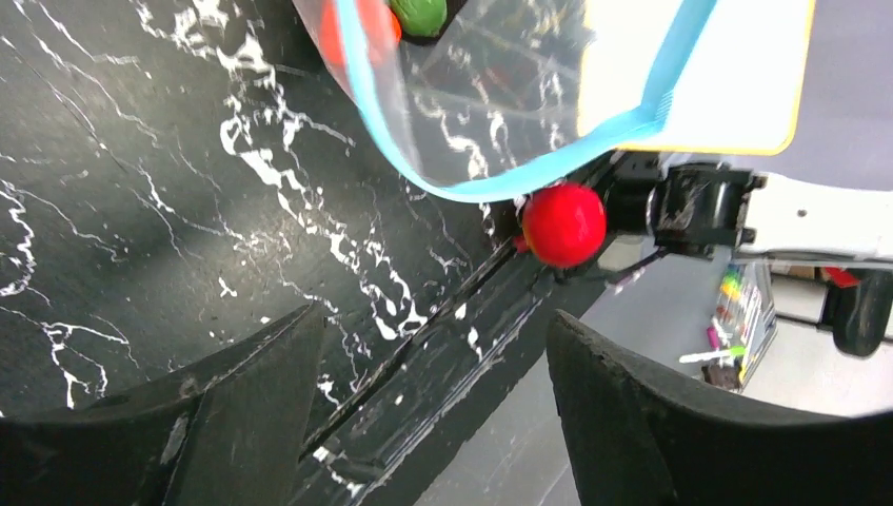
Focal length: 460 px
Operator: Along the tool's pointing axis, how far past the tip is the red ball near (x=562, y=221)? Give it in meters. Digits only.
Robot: 0.173
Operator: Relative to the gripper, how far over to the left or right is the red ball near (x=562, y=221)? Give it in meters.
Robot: right 0.100
